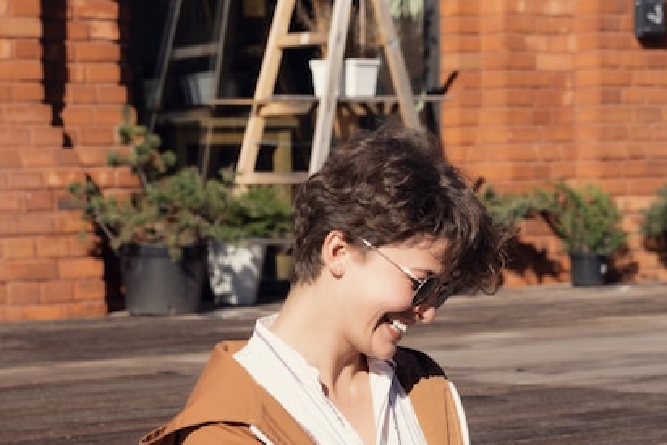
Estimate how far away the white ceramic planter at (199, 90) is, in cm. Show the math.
Endpoints: (199, 72), (199, 105)
Real size ~ 18.1 cm
Size in pixels = 105 - 72 = 33 px
Focal length ~ 1780 px
Depth = focal length * real size / size in pixels = 1780 * 18.1 / 33 = 976.3 cm
